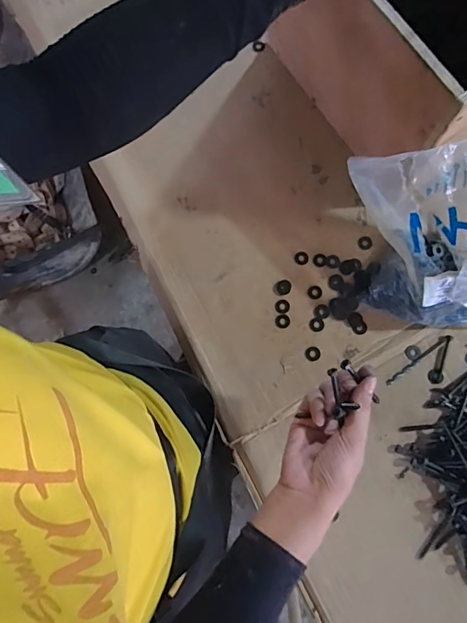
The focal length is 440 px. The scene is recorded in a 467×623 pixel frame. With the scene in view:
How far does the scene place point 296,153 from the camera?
0.619 metres

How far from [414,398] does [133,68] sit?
1.603ft

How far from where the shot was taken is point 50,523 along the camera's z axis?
0.227 metres

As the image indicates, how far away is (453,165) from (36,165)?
396mm

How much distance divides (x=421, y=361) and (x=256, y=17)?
0.447m

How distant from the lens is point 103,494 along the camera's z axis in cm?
27.2

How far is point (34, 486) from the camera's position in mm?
226

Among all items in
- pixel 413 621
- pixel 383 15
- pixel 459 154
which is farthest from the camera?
pixel 413 621

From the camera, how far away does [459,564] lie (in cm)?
52.7

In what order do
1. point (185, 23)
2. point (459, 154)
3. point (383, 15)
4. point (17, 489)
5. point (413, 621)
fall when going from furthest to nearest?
1. point (413, 621)
2. point (459, 154)
3. point (383, 15)
4. point (185, 23)
5. point (17, 489)

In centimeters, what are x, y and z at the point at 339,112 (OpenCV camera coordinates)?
(14.7, -27.4, 58.2)

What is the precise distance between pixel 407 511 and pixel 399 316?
0.236 meters

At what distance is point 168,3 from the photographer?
11.17 inches

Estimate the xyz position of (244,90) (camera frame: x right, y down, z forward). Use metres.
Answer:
(0.017, -0.331, 0.638)

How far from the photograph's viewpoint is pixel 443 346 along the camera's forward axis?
564mm

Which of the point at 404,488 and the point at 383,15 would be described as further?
the point at 404,488

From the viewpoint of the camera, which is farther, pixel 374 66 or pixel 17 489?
pixel 374 66

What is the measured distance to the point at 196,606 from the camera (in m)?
0.373

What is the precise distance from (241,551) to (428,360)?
333 millimetres

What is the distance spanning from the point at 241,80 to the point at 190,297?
333 mm

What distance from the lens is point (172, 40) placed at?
0.292 meters

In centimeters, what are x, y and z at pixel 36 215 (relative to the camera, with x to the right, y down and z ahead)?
(-60.9, -30.4, 142.5)

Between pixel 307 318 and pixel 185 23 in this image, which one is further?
pixel 307 318
